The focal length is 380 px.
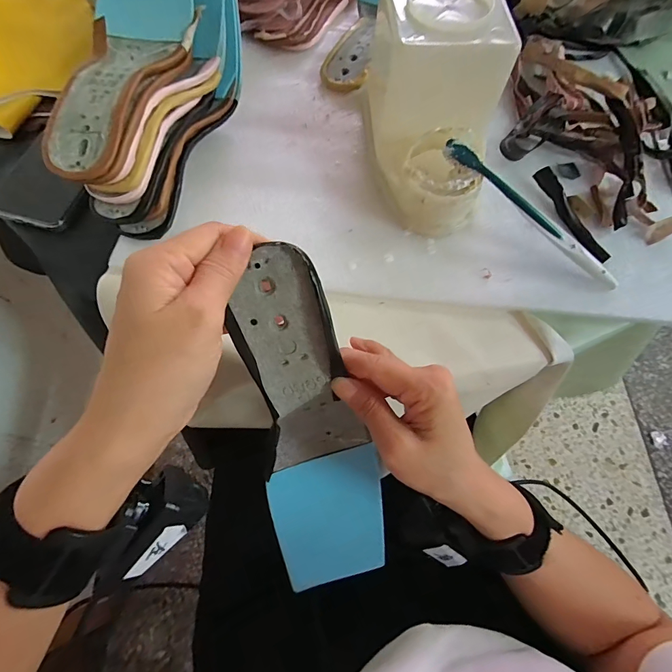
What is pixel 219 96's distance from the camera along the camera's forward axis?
1.211 ft

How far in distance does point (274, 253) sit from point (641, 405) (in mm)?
1216

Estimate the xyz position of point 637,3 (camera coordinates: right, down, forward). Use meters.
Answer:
(0.356, -0.394, 0.453)

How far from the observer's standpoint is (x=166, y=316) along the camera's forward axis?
15.6cm

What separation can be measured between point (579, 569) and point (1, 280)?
0.70m

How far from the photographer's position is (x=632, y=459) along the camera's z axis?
0.96 m

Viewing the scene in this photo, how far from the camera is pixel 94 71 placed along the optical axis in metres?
0.30

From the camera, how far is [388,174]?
354 mm

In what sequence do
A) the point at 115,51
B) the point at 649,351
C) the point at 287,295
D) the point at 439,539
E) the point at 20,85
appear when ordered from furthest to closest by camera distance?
the point at 649,351
the point at 20,85
the point at 115,51
the point at 439,539
the point at 287,295

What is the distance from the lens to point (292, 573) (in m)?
0.28

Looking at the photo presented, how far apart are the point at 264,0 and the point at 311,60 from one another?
3.22 inches

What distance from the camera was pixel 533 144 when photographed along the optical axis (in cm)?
39.7

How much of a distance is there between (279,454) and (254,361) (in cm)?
10.2

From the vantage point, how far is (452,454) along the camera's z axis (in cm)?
21.8

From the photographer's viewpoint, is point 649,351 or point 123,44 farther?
point 649,351

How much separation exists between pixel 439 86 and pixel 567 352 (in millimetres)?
244

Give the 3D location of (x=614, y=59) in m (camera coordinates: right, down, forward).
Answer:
(0.336, -0.334, 0.464)

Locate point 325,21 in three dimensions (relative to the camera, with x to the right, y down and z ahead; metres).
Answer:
(-0.013, -0.396, 0.475)

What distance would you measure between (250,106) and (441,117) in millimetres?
199

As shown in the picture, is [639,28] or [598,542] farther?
[598,542]

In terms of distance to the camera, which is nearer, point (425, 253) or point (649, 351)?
point (425, 253)

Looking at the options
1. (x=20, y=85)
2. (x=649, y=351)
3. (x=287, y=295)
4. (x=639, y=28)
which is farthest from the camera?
(x=649, y=351)

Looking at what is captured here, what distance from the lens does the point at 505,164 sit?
0.39m
